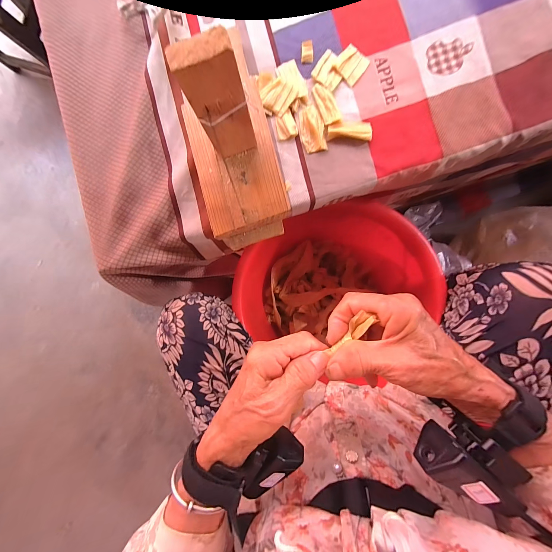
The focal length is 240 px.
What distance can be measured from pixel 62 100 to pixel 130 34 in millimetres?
129

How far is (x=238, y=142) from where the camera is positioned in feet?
0.804

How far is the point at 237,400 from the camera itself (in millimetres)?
182

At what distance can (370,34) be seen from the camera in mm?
294

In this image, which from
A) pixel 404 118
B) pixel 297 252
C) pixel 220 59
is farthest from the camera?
pixel 297 252

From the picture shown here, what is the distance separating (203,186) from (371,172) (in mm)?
195

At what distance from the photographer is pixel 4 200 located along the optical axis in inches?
30.20

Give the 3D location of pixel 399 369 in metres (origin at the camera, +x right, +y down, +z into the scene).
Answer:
(0.085, 0.064, 0.166)

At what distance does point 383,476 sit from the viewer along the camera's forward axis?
0.233 metres

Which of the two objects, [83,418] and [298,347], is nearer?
[298,347]

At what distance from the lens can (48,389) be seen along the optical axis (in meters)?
0.752

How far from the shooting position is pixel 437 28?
0.289 metres

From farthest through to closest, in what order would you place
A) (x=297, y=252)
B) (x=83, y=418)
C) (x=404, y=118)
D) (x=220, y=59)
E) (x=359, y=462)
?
(x=83, y=418) > (x=297, y=252) > (x=404, y=118) > (x=359, y=462) > (x=220, y=59)

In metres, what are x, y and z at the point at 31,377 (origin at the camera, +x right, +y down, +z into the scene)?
(-0.768, 0.319, 0.761)

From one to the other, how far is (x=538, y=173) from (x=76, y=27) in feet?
3.106

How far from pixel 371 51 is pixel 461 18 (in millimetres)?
110

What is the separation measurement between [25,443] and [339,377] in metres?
1.105

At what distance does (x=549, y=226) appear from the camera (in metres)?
0.432

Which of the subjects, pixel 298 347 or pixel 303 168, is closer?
pixel 298 347

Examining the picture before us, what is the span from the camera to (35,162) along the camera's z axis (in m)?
0.762

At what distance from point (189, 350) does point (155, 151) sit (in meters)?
0.258

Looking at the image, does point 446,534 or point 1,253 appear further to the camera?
point 1,253

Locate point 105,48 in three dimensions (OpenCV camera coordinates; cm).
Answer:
(-22.5, -30.0, 32.0)
